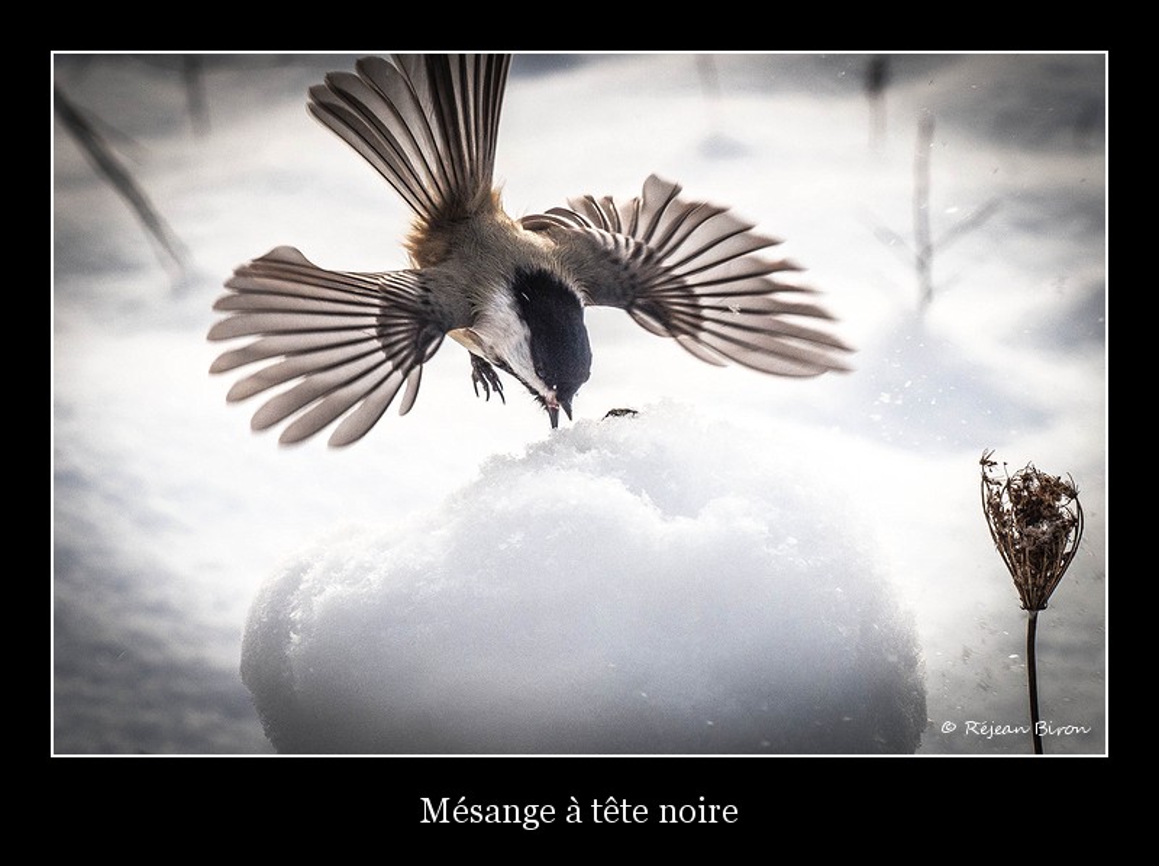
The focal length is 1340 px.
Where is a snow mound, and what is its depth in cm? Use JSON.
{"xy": [596, 613], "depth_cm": 35.1}
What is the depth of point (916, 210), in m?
0.393
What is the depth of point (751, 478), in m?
0.363
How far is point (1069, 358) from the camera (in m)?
0.384
